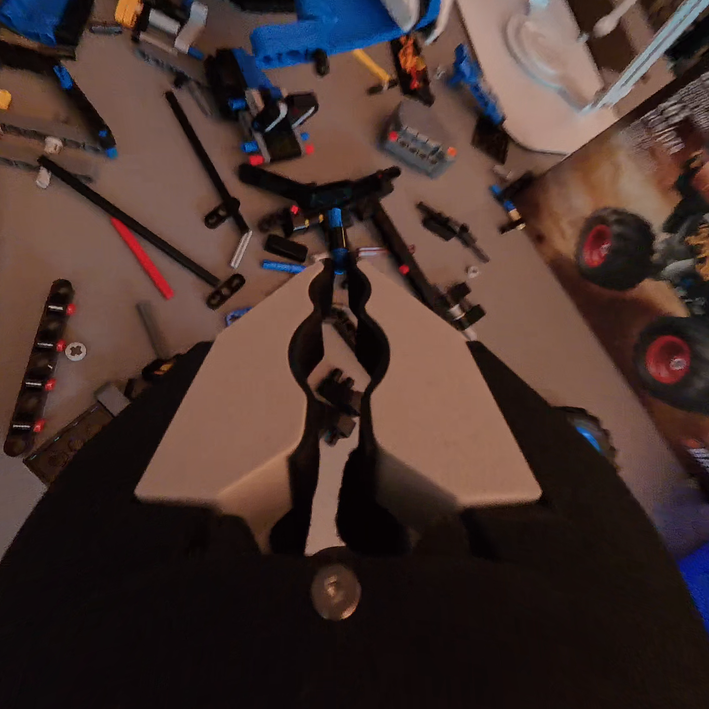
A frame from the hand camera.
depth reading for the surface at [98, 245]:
0.19 metres
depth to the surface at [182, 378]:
0.08 metres
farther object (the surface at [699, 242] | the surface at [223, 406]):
the surface at [699, 242]
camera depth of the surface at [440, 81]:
0.31 metres
